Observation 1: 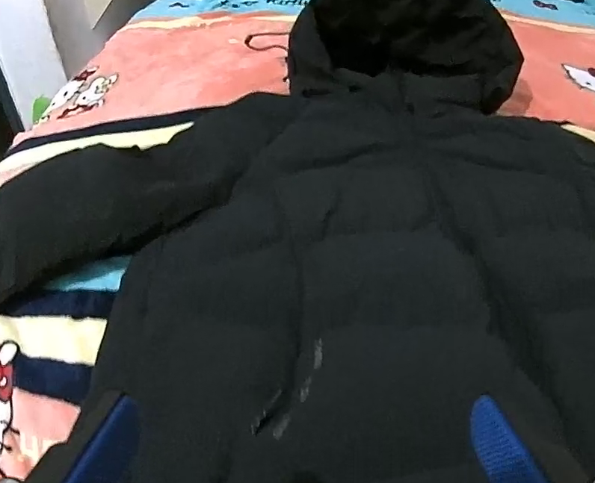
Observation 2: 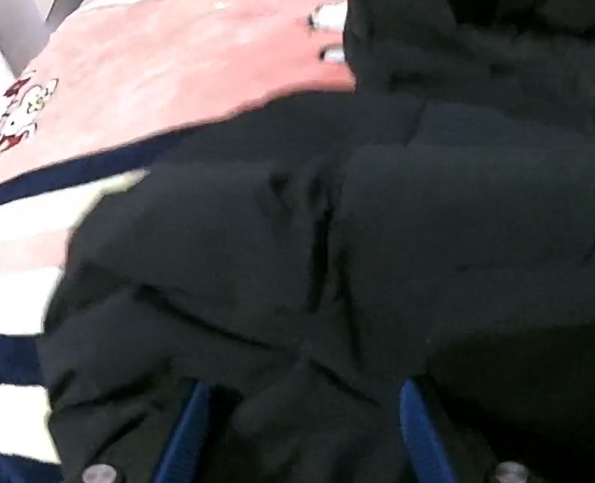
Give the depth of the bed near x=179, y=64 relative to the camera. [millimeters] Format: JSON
{"value_mm": 405}
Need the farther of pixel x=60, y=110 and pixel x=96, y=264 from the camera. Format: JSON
{"value": "pixel x=60, y=110"}
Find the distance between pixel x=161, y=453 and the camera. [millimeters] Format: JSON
{"value_mm": 79}
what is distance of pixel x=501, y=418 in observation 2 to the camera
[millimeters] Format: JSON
{"value_mm": 95}
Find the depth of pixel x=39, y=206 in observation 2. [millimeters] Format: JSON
{"value_mm": 301}
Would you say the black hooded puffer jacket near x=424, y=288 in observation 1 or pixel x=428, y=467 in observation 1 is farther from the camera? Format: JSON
{"value": "black hooded puffer jacket near x=424, y=288 in observation 1"}
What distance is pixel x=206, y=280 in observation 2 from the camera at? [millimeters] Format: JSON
{"value_mm": 120}
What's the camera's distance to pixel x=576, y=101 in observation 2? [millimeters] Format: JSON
{"value_mm": 226}
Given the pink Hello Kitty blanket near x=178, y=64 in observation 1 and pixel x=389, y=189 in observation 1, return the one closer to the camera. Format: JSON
{"value": "pixel x=389, y=189 in observation 1"}
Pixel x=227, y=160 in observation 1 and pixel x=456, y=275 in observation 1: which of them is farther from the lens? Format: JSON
{"value": "pixel x=227, y=160 in observation 1"}
